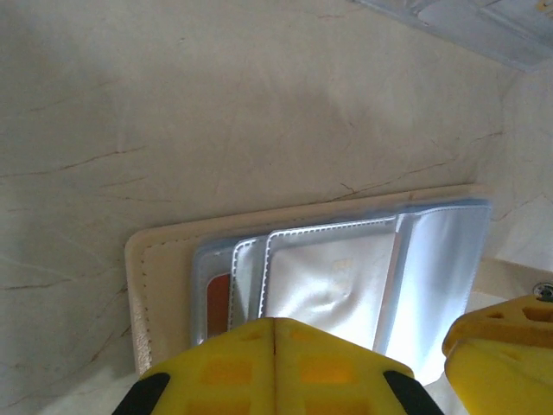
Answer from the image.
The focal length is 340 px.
Query: Is it the orange-red card at 218,298 or pixel 368,370 that's farther from the camera? Answer in a sentence.
Result: My answer is the orange-red card at 218,298.
Query: Which is at less depth: pixel 97,372 or pixel 393,47? Answer in a sentence.
Result: It's pixel 97,372.
Query: Next, the distance between pixel 368,370 and the orange-red card at 218,298. Answer in a sentence.
Result: That's roughly 43 millimetres.
Query: need distance pixel 393,47 to pixel 256,161
Tell me briefly.
Result: Straight line: 59 millimetres.
